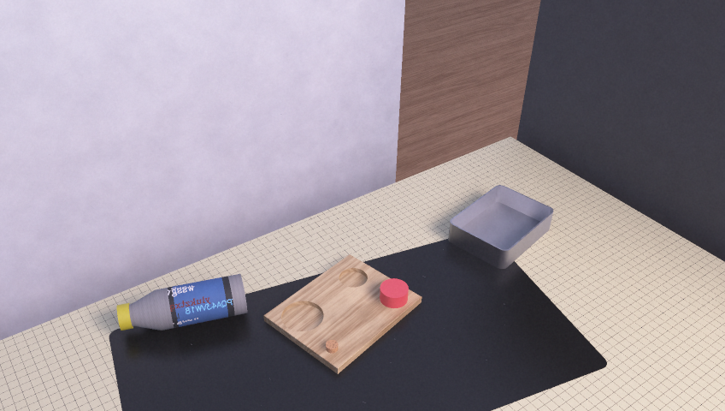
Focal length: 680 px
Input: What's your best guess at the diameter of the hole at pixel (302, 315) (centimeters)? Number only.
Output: 5
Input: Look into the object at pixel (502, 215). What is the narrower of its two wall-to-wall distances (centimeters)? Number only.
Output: 9
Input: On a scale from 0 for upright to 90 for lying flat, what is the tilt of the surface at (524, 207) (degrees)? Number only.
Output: 1
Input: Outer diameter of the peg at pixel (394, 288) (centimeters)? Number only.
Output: 3
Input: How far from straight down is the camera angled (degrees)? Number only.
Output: 54
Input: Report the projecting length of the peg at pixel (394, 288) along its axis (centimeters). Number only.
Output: 2
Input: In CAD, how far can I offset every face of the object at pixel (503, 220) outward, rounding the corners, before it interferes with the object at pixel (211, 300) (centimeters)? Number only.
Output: 29
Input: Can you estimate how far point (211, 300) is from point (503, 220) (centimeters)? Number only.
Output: 44
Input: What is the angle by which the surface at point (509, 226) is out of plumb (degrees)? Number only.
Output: 90
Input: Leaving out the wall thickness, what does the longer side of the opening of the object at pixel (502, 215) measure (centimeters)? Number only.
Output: 12
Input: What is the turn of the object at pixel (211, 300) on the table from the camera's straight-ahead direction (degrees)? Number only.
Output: 72
